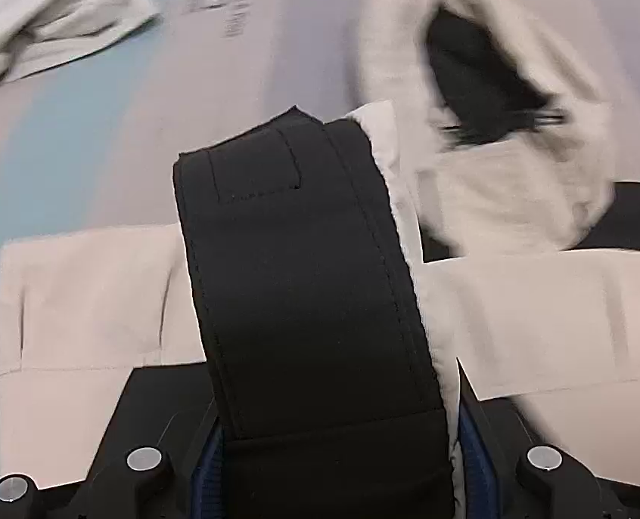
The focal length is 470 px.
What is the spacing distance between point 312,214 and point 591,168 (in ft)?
1.017

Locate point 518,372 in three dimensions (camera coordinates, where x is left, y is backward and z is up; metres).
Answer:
(-0.122, -0.263, -0.070)

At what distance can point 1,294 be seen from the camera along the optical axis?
0.311m

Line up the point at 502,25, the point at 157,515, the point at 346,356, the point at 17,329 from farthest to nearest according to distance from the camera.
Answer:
the point at 502,25, the point at 17,329, the point at 346,356, the point at 157,515

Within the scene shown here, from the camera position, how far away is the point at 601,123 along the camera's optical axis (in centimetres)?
32.1

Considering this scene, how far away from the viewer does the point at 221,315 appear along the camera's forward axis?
94 millimetres

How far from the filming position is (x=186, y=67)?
0.459 m

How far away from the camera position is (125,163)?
1.288 ft

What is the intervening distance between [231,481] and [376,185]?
0.071m

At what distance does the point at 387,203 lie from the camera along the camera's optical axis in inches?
3.81

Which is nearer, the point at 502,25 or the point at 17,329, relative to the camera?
the point at 17,329

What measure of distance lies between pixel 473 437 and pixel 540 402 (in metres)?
0.202

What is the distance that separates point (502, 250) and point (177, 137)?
296 mm

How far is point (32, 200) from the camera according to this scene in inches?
14.77

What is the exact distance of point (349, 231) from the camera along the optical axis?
0.096 meters

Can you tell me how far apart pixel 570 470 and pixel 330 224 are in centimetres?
6.8

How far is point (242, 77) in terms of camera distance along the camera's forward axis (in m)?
0.445

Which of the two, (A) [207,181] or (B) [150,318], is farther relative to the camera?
(B) [150,318]

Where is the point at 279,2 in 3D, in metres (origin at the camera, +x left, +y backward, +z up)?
(0.052, -0.506, 0.313)

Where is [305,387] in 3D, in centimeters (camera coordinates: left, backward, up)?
(0.3, -9.1, -2.6)

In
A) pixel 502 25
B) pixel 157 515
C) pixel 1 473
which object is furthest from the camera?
pixel 502 25

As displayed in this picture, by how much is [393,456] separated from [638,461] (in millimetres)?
248

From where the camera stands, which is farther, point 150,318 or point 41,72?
point 41,72
